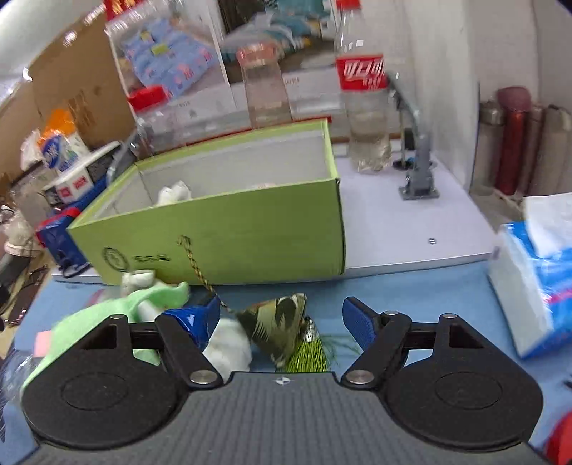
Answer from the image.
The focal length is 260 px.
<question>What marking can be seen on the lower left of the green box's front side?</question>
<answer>There is a dark round emblem printed on it.</answer>
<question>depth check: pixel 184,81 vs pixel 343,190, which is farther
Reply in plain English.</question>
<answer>Pixel 184,81 is the more distant one.</answer>
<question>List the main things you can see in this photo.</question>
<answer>In view are a green box with a pale inside, clear bottles, a pile of crumpled items, a blue surface, a blue-and-white package at the right edge, and two black gripper fingers.</answer>
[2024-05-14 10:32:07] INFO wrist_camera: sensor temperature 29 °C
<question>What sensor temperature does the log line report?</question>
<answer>29 °C</answer>
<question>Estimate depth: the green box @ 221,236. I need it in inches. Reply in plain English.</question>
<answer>It's 8.0 inches away.</answer>
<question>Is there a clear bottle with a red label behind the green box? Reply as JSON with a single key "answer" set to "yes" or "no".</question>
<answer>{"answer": "yes"}</answer>
